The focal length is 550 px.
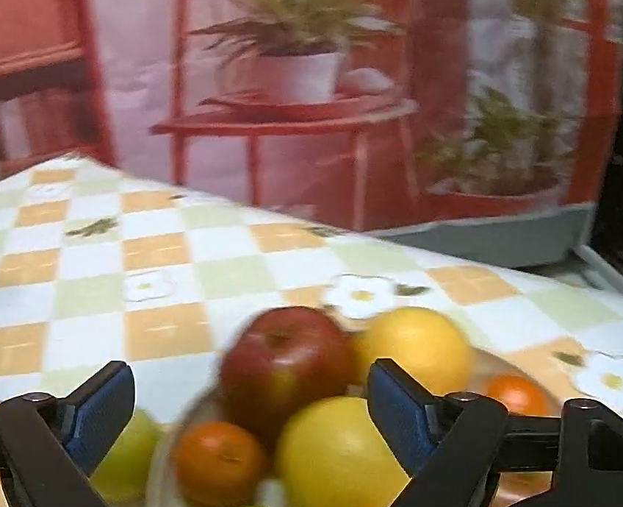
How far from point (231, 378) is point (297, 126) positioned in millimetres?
725

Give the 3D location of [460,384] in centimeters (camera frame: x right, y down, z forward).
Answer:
(7.0, 6.0, 24.4)

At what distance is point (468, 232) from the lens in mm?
1107

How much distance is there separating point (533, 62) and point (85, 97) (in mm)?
815

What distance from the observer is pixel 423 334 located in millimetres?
247

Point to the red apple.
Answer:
(288,363)

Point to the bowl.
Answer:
(512, 367)

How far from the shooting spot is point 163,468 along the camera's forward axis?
8.46 inches

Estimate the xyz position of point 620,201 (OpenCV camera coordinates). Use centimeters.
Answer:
(74.4, -11.9, 116.0)

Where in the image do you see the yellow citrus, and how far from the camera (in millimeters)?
(336, 463), 188 millimeters

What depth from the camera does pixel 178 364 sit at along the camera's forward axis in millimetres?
314

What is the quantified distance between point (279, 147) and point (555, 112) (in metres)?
0.57

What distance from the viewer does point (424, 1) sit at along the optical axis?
854mm

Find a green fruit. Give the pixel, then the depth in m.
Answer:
(130,452), 0.211 m

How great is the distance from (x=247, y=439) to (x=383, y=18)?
0.80 meters

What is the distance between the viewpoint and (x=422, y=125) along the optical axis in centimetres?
96.6

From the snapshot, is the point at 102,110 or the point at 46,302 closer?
the point at 46,302

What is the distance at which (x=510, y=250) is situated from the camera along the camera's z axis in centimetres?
116.2

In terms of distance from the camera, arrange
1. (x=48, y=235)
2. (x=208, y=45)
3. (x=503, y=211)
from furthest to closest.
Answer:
(x=503, y=211) > (x=208, y=45) > (x=48, y=235)

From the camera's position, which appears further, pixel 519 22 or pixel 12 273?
pixel 519 22

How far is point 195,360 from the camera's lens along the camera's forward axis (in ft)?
1.04
